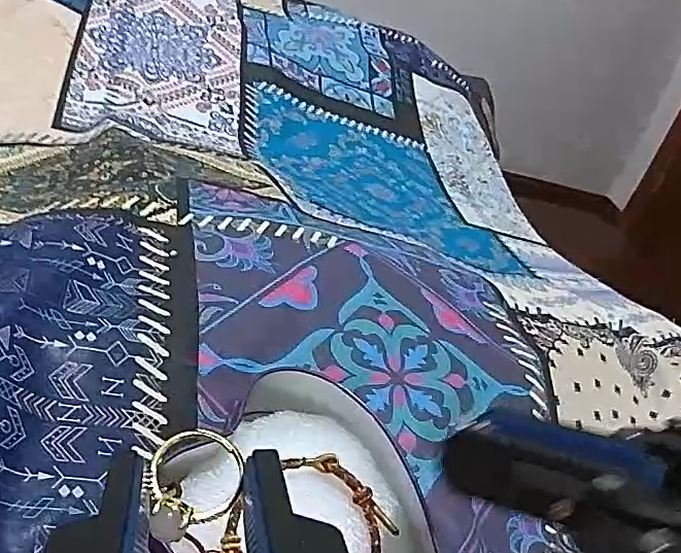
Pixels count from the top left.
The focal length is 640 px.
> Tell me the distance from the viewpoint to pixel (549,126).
Somewhere near 1972 mm.
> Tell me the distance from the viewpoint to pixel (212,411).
Somewhere near 239 mm.
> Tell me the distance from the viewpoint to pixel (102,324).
Somewhere near 240 mm.
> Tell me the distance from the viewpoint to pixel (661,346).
Somewhere near 445 mm.
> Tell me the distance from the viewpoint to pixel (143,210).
Somewhere near 304 mm.
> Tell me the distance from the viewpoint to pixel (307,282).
Somewhere near 308 mm.
